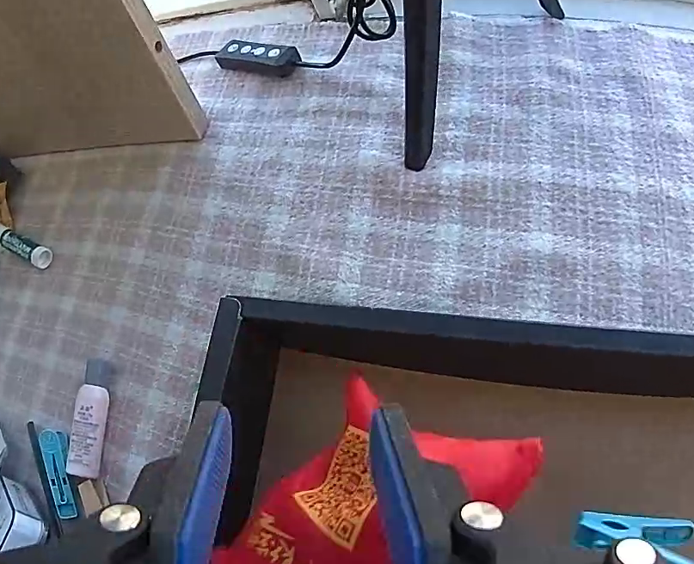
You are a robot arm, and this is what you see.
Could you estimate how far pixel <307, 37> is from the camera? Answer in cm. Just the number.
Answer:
34.6
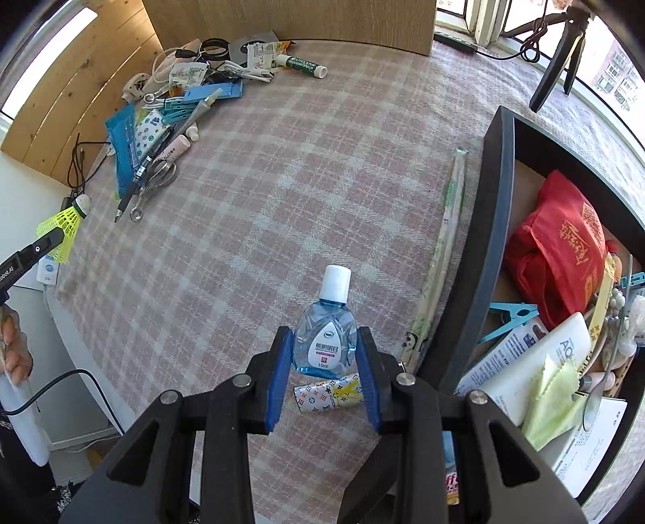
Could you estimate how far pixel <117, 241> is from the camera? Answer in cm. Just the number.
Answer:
24.0
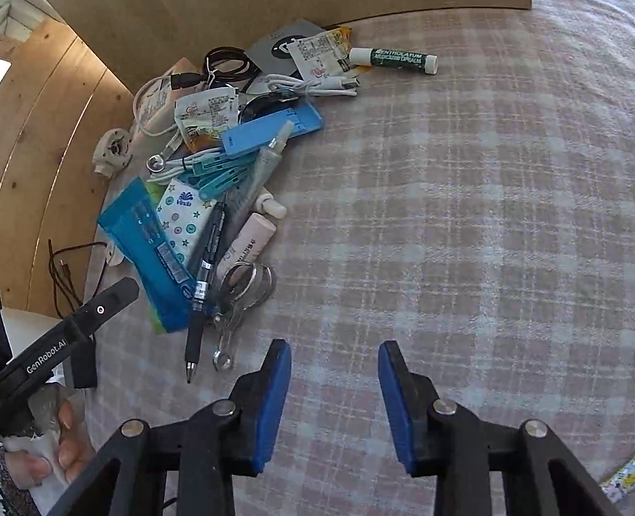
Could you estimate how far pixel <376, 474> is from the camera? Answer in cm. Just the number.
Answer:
15.3
